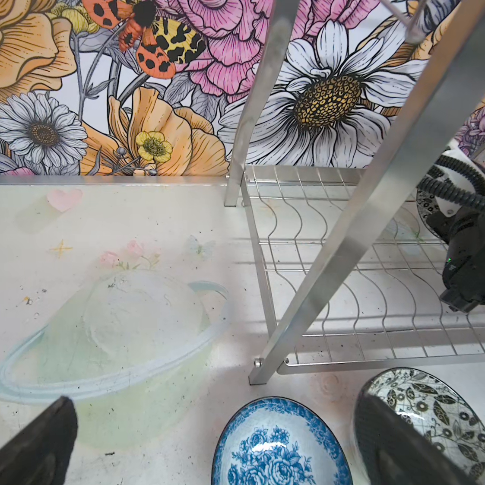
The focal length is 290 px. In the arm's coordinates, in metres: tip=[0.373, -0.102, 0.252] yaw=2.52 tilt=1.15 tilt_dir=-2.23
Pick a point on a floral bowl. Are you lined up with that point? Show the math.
Floral bowl: at (279, 463)
Where the gripper would land if lowered vertically: (192, 474)
Error right in the image ≈ 0.085 m
Error up in the image ≈ 0.007 m
Image right, in the arm's axes = (cos(yaw), sin(yaw)) = (cos(2.52), sin(2.52)) = (-0.813, 0.582)
Image up, in the arm's axes = (-sin(yaw), cos(yaw)) = (-0.582, -0.813)
Move = error right * image right + error up * image up = 0.085 * (-0.813, 0.582) + 0.007 * (-0.582, -0.813) = (-0.073, 0.044) m
Goal = tip + move = (0.373, -0.102) + (-0.073, 0.044) = (0.300, -0.058) m
Length of the move = sqrt((-0.073)^2 + 0.044^2) = 0.085 m
Lined up (within 0.02 m)? 0.085 >= 0.02, so no
